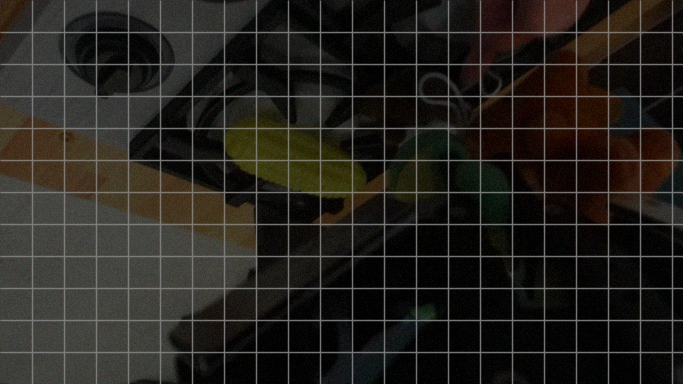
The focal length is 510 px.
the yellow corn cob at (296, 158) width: 1.3 in
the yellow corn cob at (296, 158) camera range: 11.2 in
